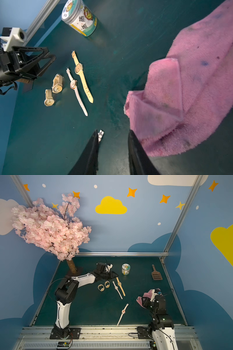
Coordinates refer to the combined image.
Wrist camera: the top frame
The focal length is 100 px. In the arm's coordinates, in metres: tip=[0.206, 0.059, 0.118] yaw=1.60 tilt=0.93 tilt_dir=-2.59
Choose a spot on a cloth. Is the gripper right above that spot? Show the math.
Cloth: pixel (183, 91)
Spot straight below the gripper: (139, 129)
Offset right in the image ≈ 0.068 m
Offset up in the image ≈ 0.053 m
Image right, in the arm's axes = (cos(yaw), sin(yaw)) = (cos(1.60), sin(1.60)) = (-0.029, 1.000)
Image up, in the arm's axes = (-sin(yaw), cos(yaw)) = (-1.000, -0.029)
Move = offset right * image right + offset up * image up = 0.068 * (-0.029, 1.000) + 0.053 * (-1.000, -0.029) = (-0.055, 0.066) m
Goal = tip + move = (0.206, 0.059) + (-0.055, 0.066) = (0.151, 0.125) m
Length of the move = sqrt((-0.055)^2 + 0.066^2) = 0.086 m
Lined up (within 0.02 m)? 0.086 >= 0.02, so no
